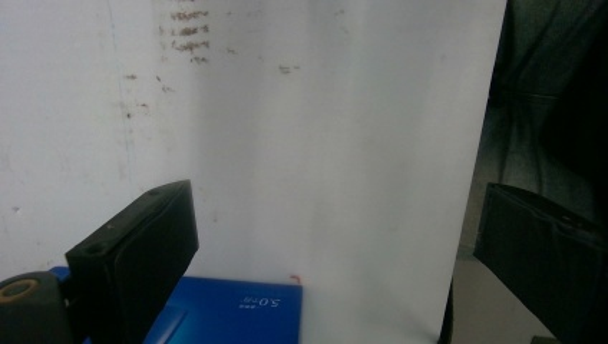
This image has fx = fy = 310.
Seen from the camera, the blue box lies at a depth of 25 cm.
